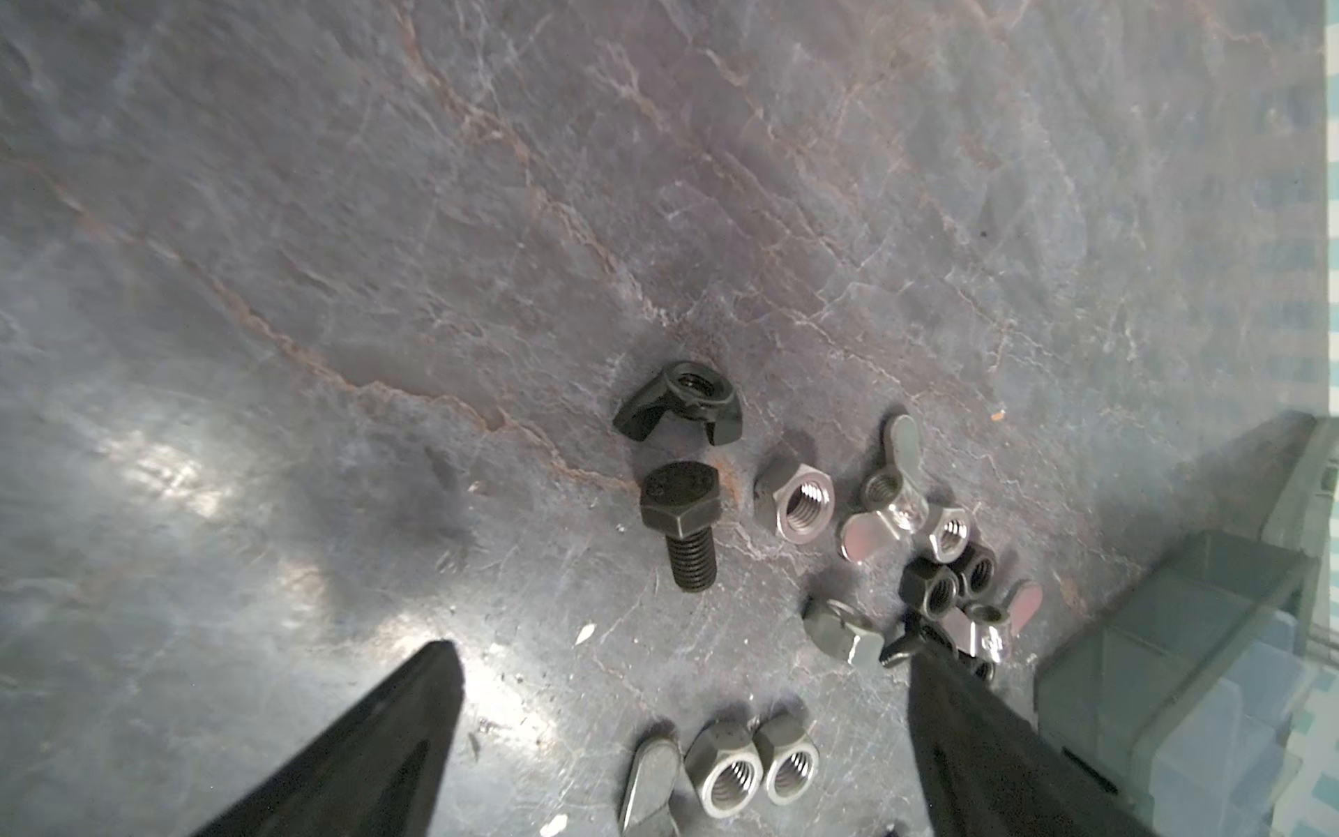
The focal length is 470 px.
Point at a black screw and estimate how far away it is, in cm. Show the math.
Position in the image: (681, 489)
Opposite edges: (681, 462), (681, 588)
Apparent span = 588 - 462 = 126 px
Real span ≈ 3.5 cm
Depth = focal length * real span / apparent span = 470 * 3.5 / 126 = 13.1 cm
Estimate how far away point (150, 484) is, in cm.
9.2
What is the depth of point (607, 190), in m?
0.12
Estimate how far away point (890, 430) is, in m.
0.17
